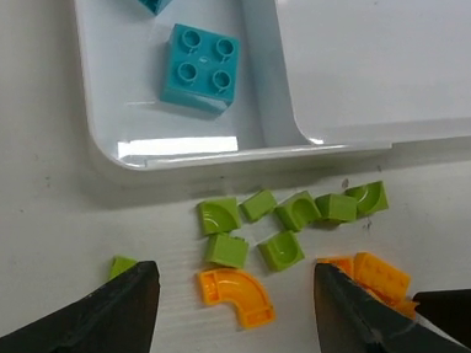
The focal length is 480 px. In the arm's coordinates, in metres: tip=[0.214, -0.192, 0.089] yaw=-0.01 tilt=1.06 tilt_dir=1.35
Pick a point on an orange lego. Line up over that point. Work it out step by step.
Orange lego: pixel (235, 287)
Spot straight below the gripper: (186, 278)
Gap right in the picture ≈ 0.022 m
Gap up in the picture ≈ -0.005 m
Picture right, in the arm's axes = (cos(yaw), sin(yaw)) = (cos(-0.01), sin(-0.01)) = (1.000, -0.010)
Picture up, in the arm's axes = (-sin(yaw), cos(yaw)) = (0.010, 1.000)
Move = gap right × picture right + gap up × picture up = 0.022 × (1.000, -0.010) + (-0.005) × (0.010, 1.000) = (0.022, -0.005) m
New position = tip + move = (0.214, -0.192) + (0.022, -0.005) = (0.236, -0.197) m
Distance to move = √(0.022² + (-0.005)²) = 0.023 m
Lined up before moving (within 0.02 m)? 0.023 ≥ 0.02, so no
